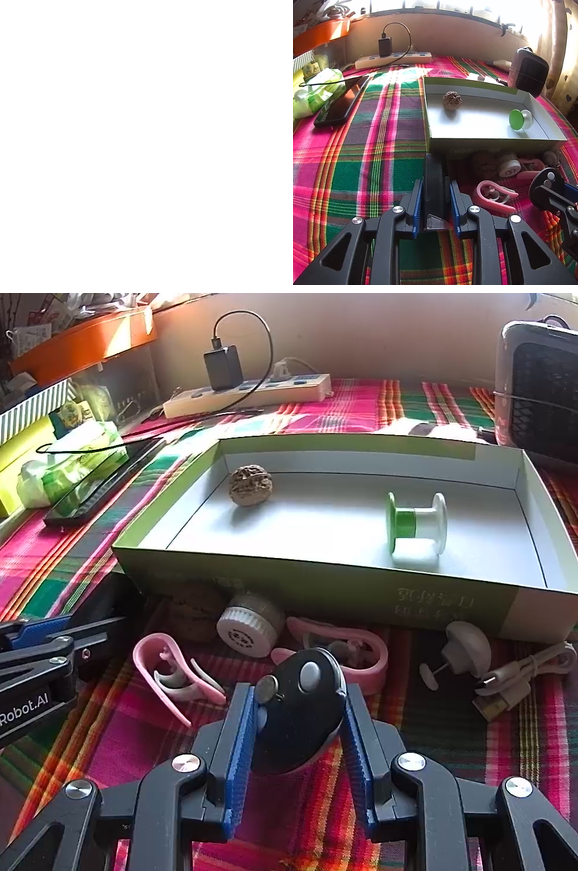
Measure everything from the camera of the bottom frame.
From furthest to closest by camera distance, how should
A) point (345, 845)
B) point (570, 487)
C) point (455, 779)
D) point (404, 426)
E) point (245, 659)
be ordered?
1. point (404, 426)
2. point (570, 487)
3. point (245, 659)
4. point (345, 845)
5. point (455, 779)

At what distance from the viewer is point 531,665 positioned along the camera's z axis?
0.126 m

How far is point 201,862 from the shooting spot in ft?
0.323

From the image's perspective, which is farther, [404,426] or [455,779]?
[404,426]

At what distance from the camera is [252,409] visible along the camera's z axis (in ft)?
1.494

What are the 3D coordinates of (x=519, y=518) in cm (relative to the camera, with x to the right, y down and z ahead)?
(15.4, -4.5, 20.5)

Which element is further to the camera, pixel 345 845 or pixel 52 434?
pixel 52 434

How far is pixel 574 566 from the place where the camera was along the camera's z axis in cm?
12.8

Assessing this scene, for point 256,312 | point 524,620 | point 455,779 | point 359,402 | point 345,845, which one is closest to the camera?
point 455,779

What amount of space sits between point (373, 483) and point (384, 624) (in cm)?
13.2

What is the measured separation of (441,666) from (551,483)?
0.715 ft

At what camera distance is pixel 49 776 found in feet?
0.417

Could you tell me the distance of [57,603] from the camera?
0.219 meters

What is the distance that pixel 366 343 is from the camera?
49.5cm

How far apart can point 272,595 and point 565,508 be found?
232 mm

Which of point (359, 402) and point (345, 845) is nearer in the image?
point (345, 845)

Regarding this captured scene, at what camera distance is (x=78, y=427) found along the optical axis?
0.381 metres

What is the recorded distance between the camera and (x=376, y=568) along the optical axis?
139 mm

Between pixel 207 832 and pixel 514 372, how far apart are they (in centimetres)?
33.9

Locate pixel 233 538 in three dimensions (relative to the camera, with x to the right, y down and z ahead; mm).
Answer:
(-36, -28, 230)

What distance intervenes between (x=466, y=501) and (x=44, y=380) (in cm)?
67.2

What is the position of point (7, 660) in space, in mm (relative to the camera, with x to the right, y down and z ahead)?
(-105, 27, 102)

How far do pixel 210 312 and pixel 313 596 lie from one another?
636 millimetres
